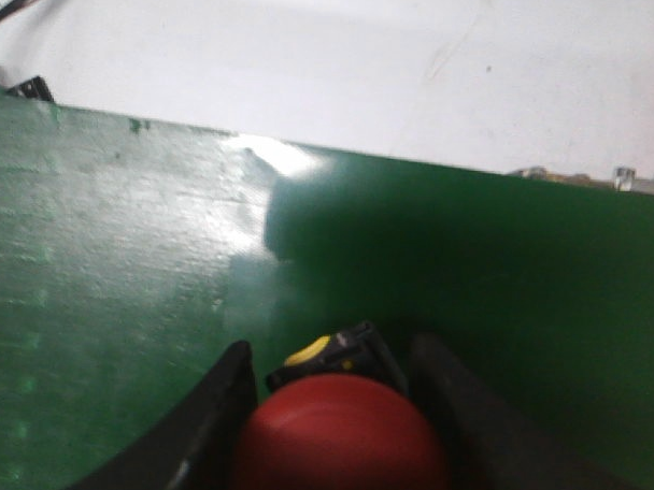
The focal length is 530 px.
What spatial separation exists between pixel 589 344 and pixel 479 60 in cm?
14.0

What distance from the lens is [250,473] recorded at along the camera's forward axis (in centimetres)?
8.8

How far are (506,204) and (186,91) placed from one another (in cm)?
15.7

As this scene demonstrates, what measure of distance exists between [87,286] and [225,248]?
47mm

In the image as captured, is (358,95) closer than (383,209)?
No

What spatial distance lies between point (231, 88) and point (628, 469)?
0.221 metres

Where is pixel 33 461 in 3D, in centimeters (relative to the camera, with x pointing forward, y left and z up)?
(17.8, 9.7, -7.2)

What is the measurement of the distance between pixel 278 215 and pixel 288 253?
0.013 meters

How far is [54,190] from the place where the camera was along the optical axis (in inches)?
6.97

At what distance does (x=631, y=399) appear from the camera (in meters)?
0.181

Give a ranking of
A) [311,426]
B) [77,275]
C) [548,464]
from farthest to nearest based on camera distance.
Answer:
[77,275], [311,426], [548,464]

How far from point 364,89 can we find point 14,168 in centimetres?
14.9

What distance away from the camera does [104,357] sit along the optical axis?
0.178 m

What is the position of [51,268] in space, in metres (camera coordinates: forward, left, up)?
(0.178, 0.092, -0.008)

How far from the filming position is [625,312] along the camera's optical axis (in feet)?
0.592

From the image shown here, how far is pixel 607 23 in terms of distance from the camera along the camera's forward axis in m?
0.250

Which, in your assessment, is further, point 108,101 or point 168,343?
point 108,101

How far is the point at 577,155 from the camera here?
25.0 cm

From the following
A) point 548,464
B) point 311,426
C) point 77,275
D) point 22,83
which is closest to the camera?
point 548,464

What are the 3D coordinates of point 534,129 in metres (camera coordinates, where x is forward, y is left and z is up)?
(0.250, -0.098, 0.055)

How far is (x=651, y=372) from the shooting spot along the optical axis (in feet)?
0.594

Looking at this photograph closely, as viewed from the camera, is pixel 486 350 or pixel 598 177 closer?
pixel 486 350

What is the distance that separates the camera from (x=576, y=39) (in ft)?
0.822
